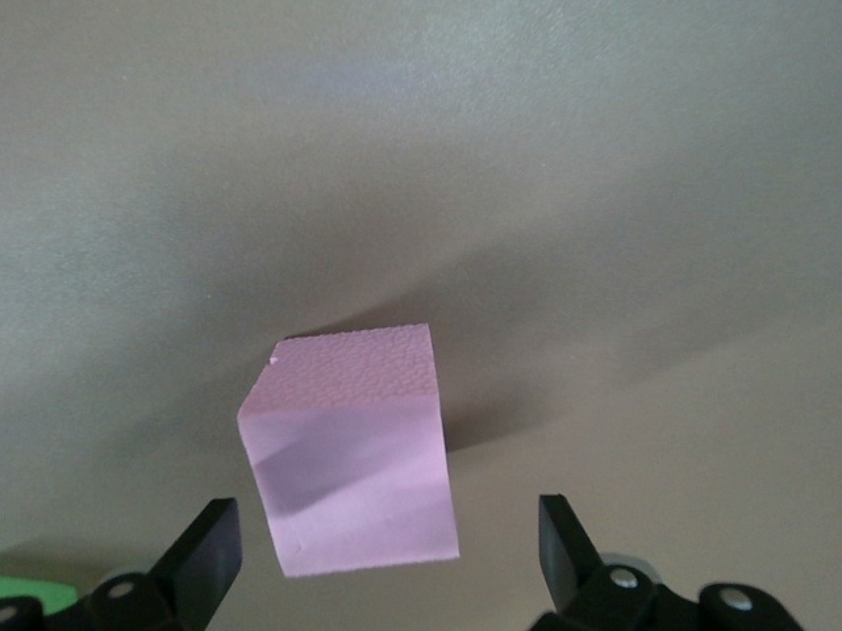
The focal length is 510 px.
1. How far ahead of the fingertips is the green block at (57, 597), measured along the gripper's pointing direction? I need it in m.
around 0.064 metres
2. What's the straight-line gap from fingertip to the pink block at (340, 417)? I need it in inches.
around 1.5 inches
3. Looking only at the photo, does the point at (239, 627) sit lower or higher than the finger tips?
lower
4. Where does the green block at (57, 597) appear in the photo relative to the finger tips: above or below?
below
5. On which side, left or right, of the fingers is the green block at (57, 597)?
left
